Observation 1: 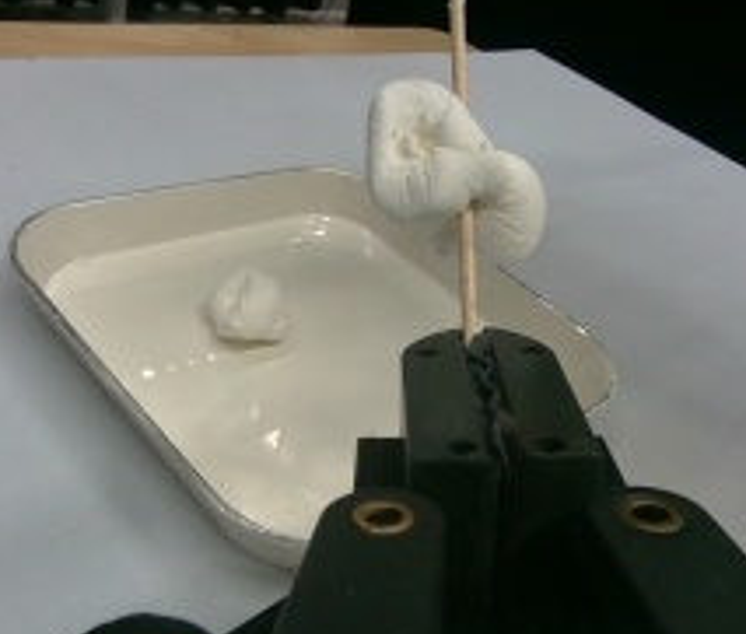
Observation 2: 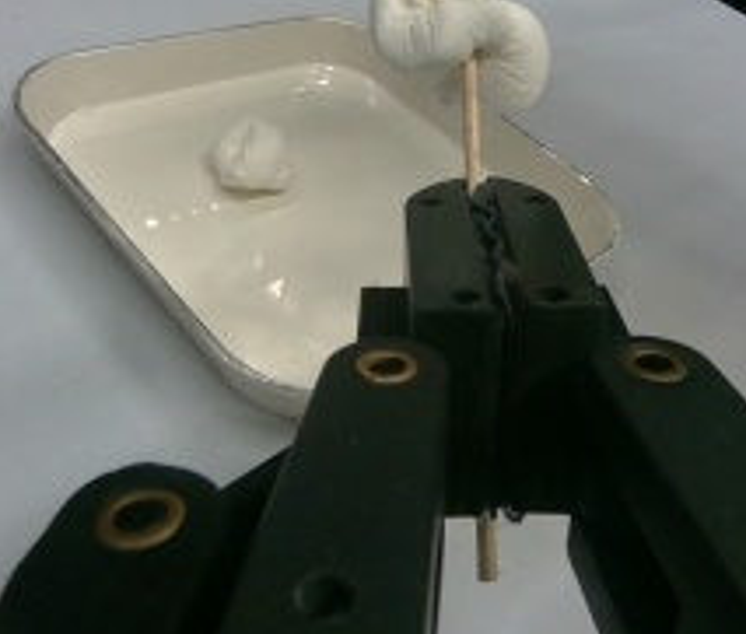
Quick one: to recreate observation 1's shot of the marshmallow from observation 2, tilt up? yes
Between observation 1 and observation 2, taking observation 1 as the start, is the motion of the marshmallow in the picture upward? yes
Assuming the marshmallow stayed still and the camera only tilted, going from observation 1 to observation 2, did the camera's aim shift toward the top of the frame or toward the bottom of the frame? toward the bottom of the frame
